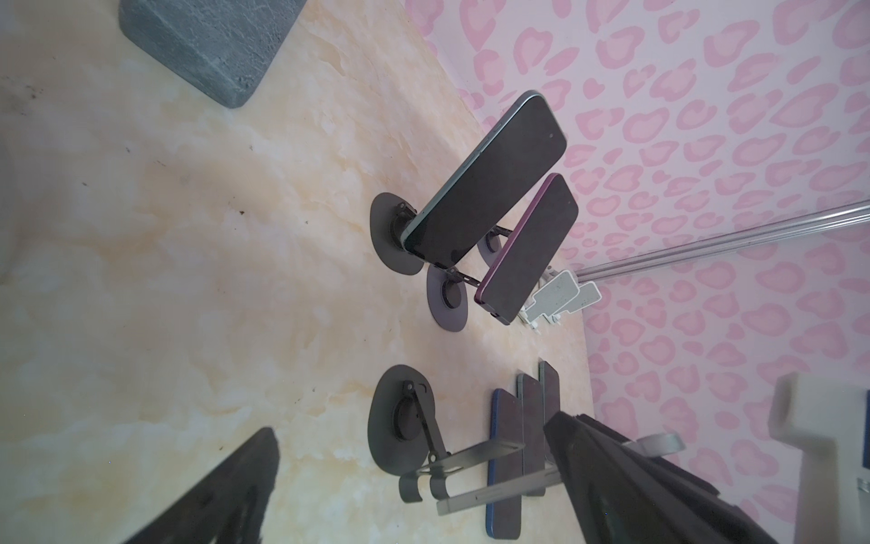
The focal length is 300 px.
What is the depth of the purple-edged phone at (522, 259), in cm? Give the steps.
Actual size ≈ 14.7 cm
Edges: (490, 312), (568, 187)
Apparent size = sqrt((568 - 490)^2 + (312 - 187)^2) = 147 px
Distance from the camera = focal length * actual size / apparent size = 300 * 14.7 / 147 = 30.0 cm
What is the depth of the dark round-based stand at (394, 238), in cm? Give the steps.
Actual size ≈ 8.1 cm
Edges: (388, 193), (400, 273)
Apparent size = sqrt((400 - 388)^2 + (273 - 193)^2) = 81 px
Distance from the camera = focal length * actual size / apparent size = 300 * 8.1 / 81 = 30.0 cm
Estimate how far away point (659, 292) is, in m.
0.818
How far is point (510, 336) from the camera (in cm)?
47.4
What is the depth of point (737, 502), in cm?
58.2
